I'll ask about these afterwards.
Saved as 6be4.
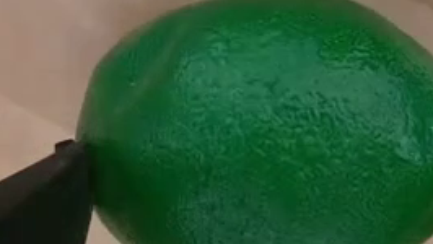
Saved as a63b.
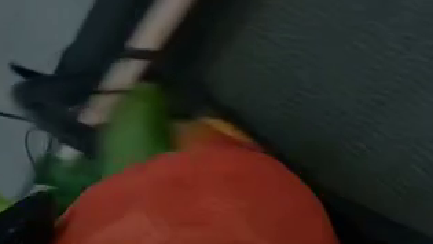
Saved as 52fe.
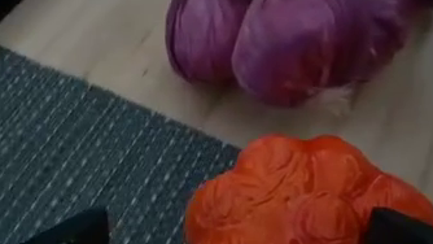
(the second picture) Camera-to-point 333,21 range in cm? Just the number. 29.2
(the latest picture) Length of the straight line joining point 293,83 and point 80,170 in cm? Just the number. 8.8
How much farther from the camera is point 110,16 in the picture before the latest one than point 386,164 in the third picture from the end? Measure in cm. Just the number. 23.1
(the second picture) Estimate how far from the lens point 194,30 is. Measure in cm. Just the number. 30.8
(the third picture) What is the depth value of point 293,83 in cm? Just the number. 15.2
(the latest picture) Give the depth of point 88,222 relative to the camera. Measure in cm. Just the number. 9.2
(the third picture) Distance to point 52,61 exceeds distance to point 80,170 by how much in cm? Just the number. 2.8
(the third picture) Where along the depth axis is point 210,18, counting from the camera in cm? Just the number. 16.4
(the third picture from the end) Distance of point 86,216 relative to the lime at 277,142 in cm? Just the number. 4.0
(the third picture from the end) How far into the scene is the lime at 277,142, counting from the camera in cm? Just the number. 9.2
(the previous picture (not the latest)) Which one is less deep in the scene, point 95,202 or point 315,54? point 95,202
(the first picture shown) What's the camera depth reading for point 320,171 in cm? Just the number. 9.2
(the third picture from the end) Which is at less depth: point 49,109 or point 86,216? point 86,216
